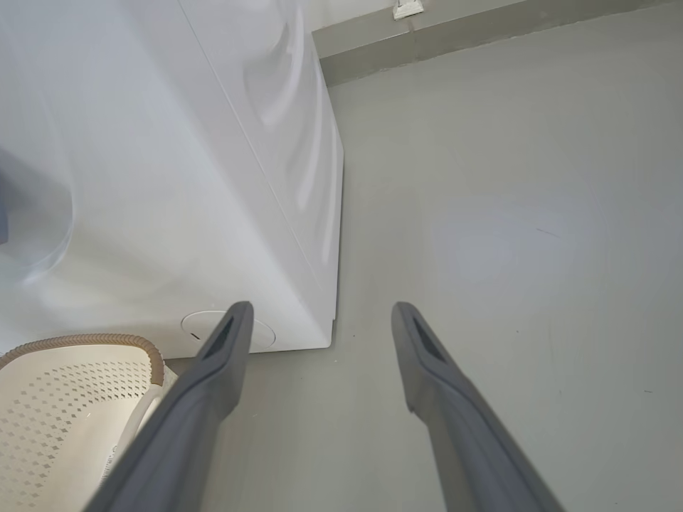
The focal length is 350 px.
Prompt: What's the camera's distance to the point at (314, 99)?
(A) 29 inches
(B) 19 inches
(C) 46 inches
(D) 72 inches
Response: (B)

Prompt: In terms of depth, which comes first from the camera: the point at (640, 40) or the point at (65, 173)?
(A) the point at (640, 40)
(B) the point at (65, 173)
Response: (B)

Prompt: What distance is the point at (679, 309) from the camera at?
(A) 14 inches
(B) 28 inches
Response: (A)

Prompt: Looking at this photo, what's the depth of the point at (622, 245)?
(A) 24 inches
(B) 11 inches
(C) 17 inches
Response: (C)

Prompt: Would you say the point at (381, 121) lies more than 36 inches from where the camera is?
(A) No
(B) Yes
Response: (A)

